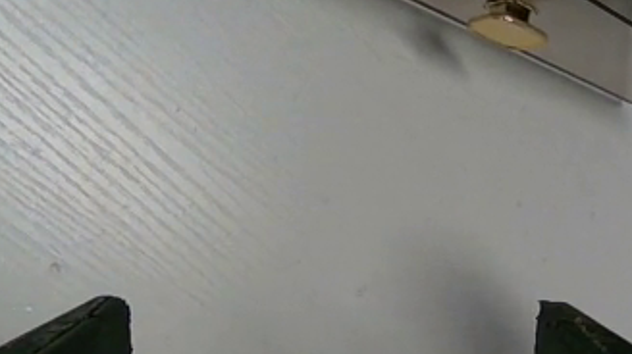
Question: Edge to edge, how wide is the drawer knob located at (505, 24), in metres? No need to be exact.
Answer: In reality, the drawer knob located at (505, 24) is 0.02 metres wide.

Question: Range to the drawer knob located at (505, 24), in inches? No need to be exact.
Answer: In this image, the depth of the drawer knob located at (505, 24) is roughly 14 inches.

